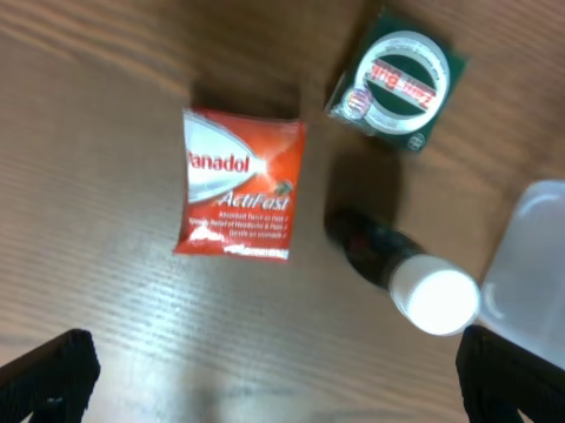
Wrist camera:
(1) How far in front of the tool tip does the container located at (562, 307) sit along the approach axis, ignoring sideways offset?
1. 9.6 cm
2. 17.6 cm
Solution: 1
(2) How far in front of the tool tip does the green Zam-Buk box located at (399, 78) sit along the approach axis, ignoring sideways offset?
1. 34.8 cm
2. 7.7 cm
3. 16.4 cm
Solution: 3
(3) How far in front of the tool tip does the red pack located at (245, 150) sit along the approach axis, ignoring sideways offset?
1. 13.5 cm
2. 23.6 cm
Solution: 1
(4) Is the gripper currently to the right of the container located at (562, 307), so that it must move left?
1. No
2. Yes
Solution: 1
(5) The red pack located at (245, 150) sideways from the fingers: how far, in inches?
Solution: left: 0.5 in
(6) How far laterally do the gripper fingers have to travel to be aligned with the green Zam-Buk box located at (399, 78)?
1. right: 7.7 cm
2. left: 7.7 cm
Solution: 1
